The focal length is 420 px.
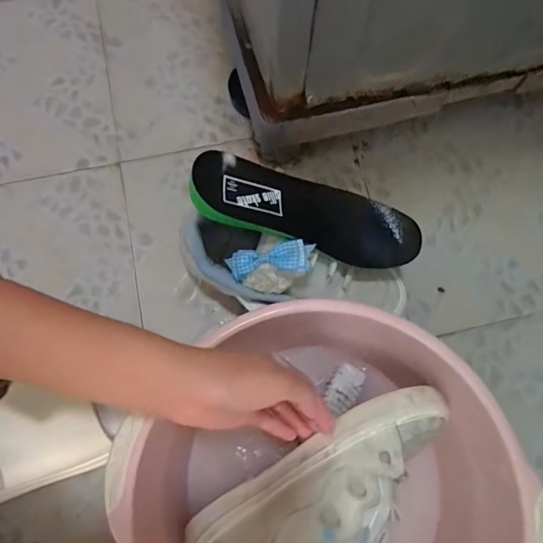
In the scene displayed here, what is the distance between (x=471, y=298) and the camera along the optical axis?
0.500 m

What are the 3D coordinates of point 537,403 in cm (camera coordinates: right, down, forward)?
(29.2, 14.5, 46.6)

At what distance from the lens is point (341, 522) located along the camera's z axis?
0.307 metres

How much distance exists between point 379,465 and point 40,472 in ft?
0.996

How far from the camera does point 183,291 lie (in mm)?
491

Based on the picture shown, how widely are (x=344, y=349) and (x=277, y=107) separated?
276 mm

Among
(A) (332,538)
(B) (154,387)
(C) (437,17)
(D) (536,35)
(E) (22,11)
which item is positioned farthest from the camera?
(E) (22,11)

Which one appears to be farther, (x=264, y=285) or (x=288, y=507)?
(x=264, y=285)

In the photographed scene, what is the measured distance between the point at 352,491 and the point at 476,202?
38.9cm

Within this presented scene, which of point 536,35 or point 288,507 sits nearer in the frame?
point 288,507

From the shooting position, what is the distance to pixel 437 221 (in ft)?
1.721

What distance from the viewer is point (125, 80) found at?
1.905 feet

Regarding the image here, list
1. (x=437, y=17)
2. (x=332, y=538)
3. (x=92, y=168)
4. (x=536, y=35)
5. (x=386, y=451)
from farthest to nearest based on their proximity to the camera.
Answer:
(x=92, y=168), (x=536, y=35), (x=437, y=17), (x=386, y=451), (x=332, y=538)

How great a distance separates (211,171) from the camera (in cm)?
36.4

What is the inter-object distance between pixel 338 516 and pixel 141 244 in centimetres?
35.7

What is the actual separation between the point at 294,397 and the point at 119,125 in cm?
44.2

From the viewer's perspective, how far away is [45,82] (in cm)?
57.2

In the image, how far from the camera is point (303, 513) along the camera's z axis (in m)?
0.316

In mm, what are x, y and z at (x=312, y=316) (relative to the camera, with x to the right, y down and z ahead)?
(36, 39, 366)

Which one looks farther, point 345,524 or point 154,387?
point 345,524

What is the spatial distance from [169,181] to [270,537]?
1.329 ft

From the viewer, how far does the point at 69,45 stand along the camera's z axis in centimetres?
59.3

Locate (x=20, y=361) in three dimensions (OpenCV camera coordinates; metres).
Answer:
(-0.148, 0.053, 0.250)
